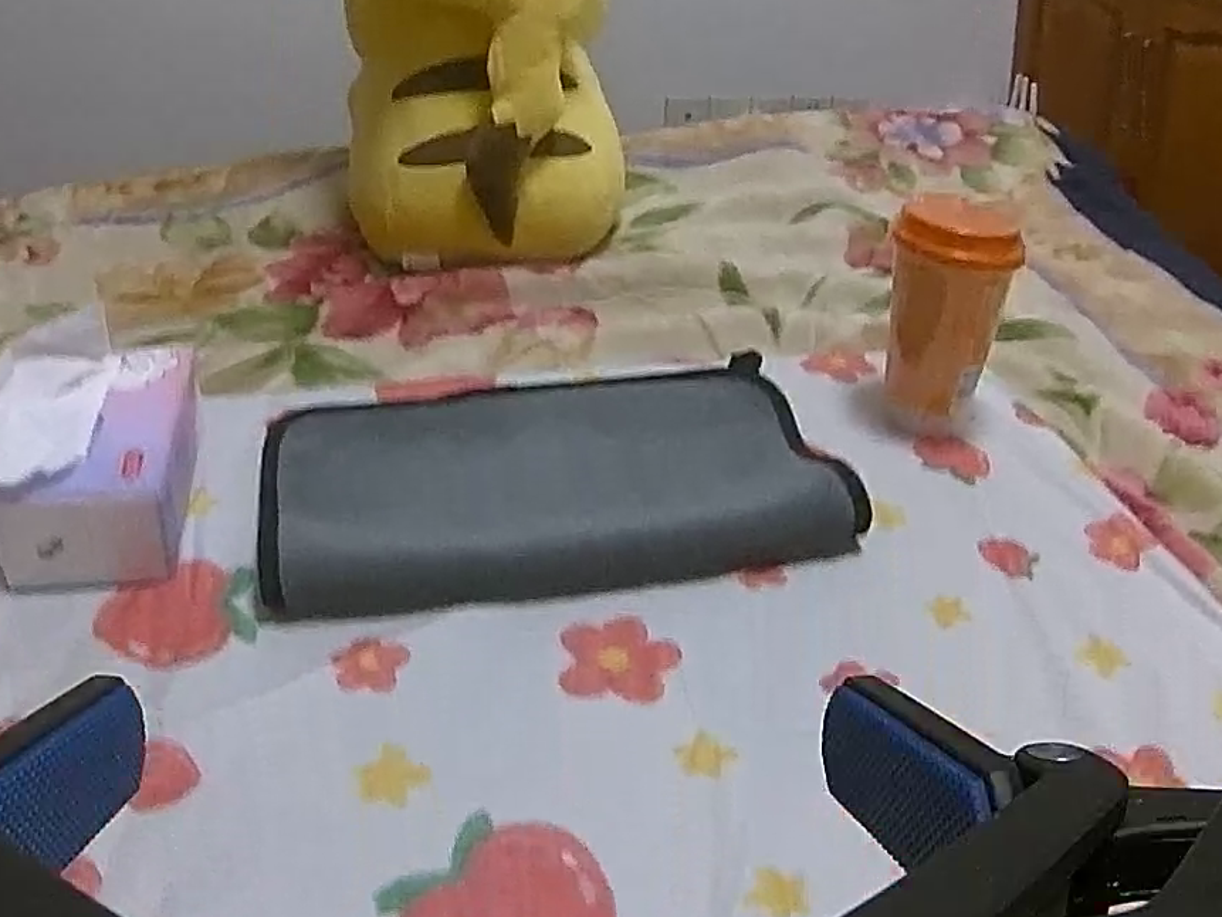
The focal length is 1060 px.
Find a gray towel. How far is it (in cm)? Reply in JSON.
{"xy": [554, 490], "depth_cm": 54.4}
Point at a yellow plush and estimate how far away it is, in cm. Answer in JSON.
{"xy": [483, 29], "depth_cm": 77.5}
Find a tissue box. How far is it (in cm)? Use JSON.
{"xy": [92, 476], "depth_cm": 47.6}
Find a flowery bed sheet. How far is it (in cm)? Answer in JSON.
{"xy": [625, 738], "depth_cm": 41.4}
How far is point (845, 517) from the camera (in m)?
0.502
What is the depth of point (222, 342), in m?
0.766
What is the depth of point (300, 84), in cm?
174.4
